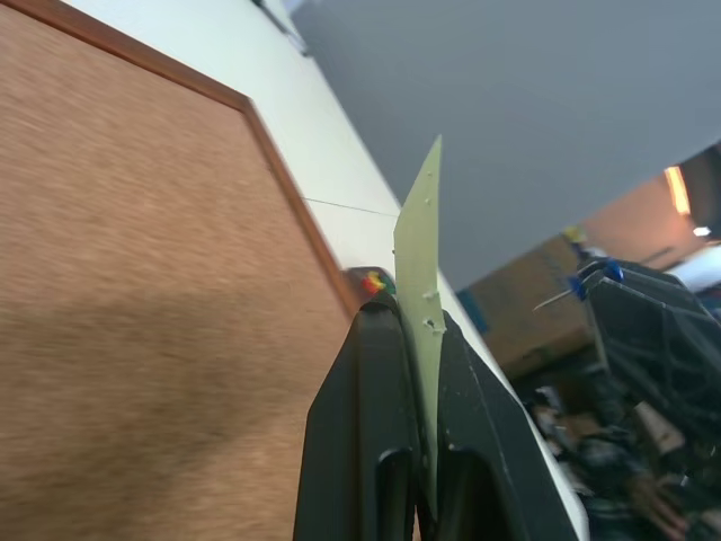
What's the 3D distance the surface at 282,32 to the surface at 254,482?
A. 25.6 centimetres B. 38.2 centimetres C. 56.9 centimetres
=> C
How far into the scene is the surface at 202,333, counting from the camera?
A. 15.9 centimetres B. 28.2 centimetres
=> A
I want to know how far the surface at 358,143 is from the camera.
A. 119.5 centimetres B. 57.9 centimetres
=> B
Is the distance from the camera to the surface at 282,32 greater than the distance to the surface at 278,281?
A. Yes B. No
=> A
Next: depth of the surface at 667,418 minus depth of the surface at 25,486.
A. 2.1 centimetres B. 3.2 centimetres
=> B
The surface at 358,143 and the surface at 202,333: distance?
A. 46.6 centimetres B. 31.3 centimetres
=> A
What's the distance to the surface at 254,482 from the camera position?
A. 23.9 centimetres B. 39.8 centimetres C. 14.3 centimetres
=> C
